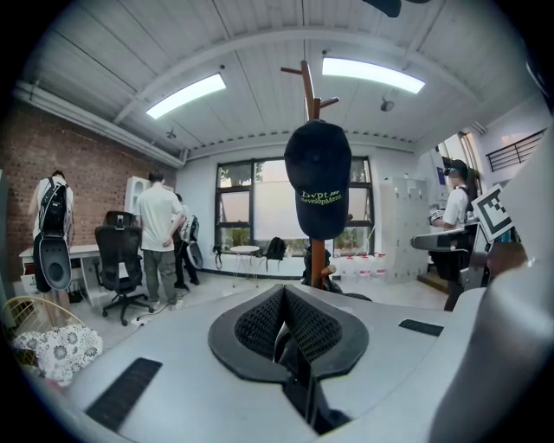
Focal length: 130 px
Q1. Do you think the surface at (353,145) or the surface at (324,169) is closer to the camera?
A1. surface at (324,169)

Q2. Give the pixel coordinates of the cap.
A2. (318,177)

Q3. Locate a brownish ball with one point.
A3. brownish ball not visible

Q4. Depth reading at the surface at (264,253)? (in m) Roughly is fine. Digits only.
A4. 2.6

